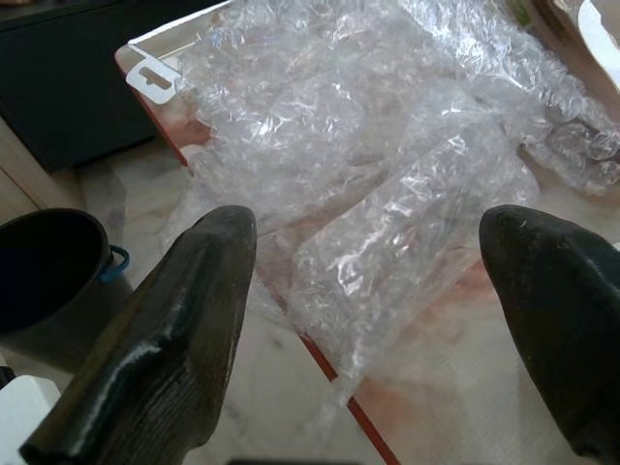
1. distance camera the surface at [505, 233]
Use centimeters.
around 8.7 centimeters
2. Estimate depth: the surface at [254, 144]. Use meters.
around 0.114 meters
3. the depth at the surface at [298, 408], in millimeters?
around 803 millimeters
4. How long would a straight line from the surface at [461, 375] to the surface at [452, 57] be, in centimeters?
around 9.6 centimeters
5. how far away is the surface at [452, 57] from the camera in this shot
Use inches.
around 4.9 inches
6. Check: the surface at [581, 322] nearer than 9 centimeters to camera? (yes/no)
yes
